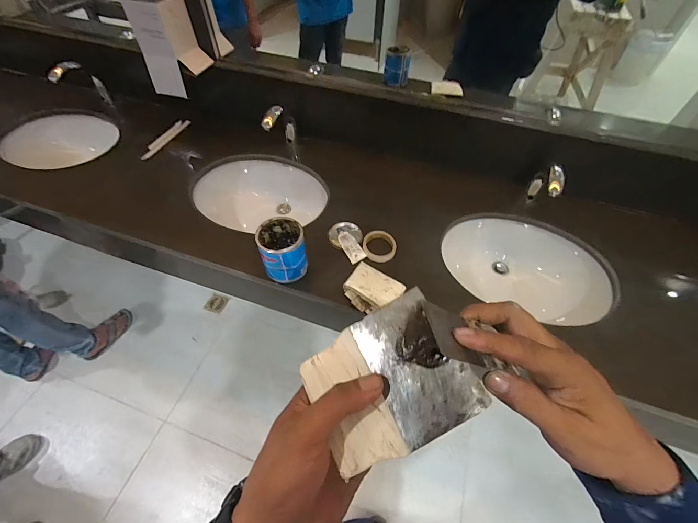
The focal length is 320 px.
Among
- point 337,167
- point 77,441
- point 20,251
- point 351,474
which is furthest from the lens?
point 20,251

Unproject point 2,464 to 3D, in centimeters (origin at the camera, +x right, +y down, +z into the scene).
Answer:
(-129.5, 75.9, 120.0)

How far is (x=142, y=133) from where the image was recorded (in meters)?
1.197

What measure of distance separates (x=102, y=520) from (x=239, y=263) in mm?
1118

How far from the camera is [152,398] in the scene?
1.398 m

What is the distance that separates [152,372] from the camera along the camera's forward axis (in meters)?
1.464

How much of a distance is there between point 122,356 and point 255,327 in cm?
61.3

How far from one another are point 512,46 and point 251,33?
138.0 cm

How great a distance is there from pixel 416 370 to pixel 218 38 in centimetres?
124.3

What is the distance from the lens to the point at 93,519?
1.158 m

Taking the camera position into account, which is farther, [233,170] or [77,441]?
[77,441]

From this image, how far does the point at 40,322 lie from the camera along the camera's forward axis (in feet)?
4.259

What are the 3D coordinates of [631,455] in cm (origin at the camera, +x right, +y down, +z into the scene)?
(19.0, 13.1, 21.6)

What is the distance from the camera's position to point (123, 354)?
1508mm

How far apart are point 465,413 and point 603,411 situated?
0.103 meters

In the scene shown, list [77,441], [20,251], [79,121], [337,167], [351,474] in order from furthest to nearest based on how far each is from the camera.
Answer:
[20,251]
[77,441]
[79,121]
[337,167]
[351,474]

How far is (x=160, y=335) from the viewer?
154.9 cm

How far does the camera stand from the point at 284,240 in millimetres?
813

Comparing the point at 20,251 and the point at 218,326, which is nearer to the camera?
the point at 218,326

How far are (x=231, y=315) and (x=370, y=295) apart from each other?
3.755 feet

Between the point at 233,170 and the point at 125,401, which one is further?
the point at 125,401

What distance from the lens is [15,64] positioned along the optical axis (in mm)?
1559

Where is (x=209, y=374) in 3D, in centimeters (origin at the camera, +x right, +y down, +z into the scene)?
(-64.2, 51.9, 147.6)
